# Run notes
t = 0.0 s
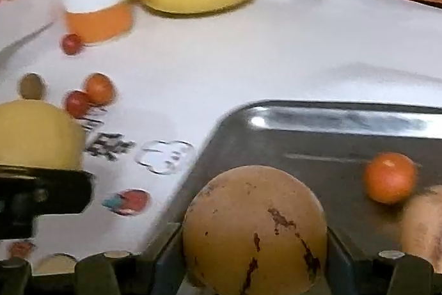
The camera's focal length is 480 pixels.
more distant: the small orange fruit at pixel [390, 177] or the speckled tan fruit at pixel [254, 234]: the small orange fruit
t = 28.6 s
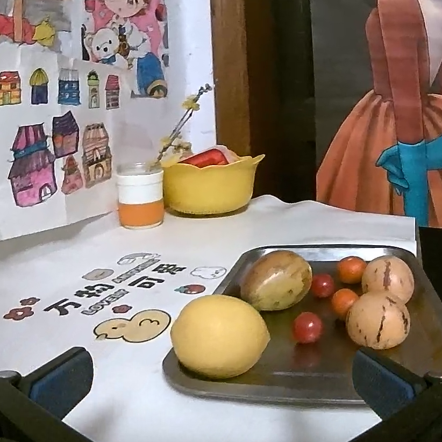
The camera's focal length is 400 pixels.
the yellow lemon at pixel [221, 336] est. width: 6.0 cm
